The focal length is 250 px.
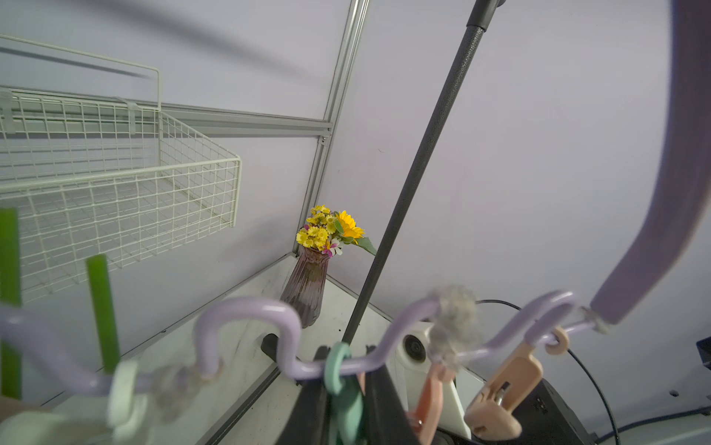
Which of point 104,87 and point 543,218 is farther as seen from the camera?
point 543,218

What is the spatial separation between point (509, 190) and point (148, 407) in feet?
2.107

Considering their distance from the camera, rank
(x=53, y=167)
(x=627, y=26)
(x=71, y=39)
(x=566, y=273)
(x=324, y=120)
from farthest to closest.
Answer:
(x=324, y=120) > (x=566, y=273) > (x=627, y=26) > (x=53, y=167) > (x=71, y=39)

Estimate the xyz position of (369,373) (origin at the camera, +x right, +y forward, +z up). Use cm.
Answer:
(0.6, 7.7, -4.4)

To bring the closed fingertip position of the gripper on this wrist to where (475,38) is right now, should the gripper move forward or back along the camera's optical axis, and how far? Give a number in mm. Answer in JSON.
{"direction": "forward", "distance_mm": 136}

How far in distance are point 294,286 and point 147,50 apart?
434mm

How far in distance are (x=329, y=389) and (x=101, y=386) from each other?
0.214 ft

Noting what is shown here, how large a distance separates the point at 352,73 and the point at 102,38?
0.498m

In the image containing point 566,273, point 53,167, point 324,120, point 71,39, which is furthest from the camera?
point 324,120

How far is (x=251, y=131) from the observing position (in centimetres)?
45.5

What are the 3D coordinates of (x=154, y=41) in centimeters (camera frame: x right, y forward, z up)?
(-23.5, 30.0, 20.0)

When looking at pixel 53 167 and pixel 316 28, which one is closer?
pixel 53 167

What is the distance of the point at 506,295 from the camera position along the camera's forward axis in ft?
1.995

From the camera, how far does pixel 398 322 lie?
7.4 cm

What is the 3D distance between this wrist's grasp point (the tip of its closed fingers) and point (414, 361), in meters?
0.134

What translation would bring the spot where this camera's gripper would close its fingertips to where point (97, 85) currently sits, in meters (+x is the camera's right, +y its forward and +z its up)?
(-0.275, 0.176, 0.188)

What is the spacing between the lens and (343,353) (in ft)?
0.261

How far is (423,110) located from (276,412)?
650 millimetres

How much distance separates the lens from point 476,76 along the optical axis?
52.9 cm

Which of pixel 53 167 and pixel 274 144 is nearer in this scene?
pixel 53 167

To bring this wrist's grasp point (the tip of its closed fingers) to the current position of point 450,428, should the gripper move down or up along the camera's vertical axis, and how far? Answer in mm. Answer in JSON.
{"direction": "down", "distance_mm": 103}

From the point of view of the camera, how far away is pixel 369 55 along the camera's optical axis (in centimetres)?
61.4

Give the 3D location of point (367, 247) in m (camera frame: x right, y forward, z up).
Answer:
(0.038, 0.523, -0.054)

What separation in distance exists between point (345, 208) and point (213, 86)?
1.460 ft

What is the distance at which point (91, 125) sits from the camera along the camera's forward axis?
0.260m

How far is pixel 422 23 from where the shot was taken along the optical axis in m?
0.548

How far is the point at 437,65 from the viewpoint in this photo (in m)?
0.556
